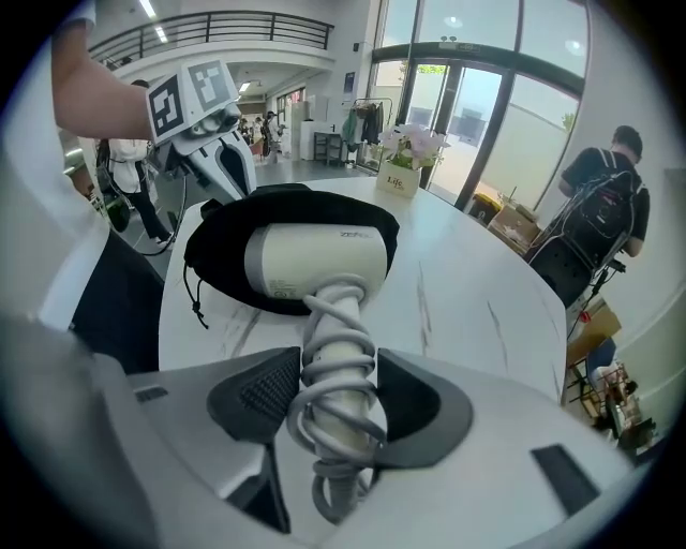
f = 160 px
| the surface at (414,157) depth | 321 millimeters |
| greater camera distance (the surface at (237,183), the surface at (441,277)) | the surface at (441,277) |
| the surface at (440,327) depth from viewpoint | 162 millimeters |
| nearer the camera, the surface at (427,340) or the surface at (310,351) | the surface at (310,351) |
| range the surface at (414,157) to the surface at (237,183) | 376 millimeters |
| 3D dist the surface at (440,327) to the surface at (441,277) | 86 millimeters |
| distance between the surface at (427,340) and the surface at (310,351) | 128 millimeters |
